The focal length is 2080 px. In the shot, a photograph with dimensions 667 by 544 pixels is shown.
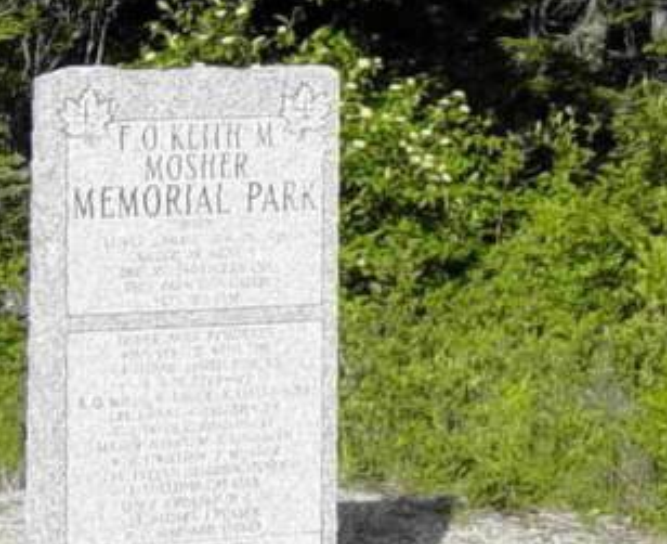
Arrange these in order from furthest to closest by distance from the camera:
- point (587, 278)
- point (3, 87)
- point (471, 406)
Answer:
1. point (3, 87)
2. point (587, 278)
3. point (471, 406)

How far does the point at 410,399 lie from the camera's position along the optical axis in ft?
30.0

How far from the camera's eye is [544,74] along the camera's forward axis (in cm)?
1582

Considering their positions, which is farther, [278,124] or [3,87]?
[3,87]

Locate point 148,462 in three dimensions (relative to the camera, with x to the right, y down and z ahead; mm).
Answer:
(-465, 480, 5208)

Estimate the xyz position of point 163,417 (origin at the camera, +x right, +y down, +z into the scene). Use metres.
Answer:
(-0.43, 0.36, 5.21)

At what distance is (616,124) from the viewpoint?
1342cm

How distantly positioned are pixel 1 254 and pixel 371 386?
4.75 meters

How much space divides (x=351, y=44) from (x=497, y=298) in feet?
7.50

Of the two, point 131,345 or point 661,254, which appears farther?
point 661,254

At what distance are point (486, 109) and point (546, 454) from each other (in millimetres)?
6553

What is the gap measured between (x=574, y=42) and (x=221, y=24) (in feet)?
21.1

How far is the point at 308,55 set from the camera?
41.3 ft

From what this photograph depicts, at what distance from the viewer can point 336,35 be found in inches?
502

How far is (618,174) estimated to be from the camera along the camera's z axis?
12.3m

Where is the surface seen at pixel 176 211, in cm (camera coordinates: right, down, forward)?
(-39, -15, 516)

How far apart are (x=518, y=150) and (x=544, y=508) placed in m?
5.91

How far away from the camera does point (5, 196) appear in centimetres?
1379

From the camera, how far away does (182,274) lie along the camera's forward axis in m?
5.18

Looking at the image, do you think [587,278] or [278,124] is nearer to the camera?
[278,124]

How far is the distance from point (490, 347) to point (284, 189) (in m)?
4.88

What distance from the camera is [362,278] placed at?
40.0ft

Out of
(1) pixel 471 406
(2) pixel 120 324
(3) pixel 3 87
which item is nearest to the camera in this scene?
(2) pixel 120 324
